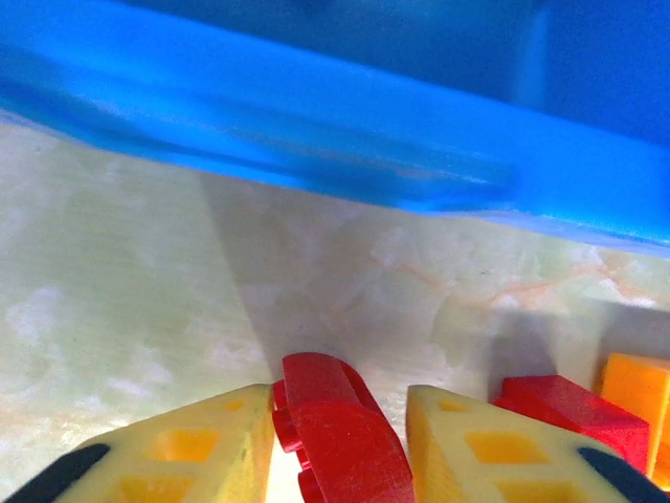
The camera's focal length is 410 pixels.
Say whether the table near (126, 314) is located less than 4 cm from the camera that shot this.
No
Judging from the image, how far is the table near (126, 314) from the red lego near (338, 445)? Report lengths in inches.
Around 2.5 in.
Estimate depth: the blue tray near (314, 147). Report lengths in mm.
The camera is 60 mm from the blue tray near (314, 147).
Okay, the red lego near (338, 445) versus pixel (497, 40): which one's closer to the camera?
Pretty sure it's the red lego near (338, 445).
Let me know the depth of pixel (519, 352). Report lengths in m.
It's roughly 0.125 m from the lens.
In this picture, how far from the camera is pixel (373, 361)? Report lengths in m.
That's 0.117 m.
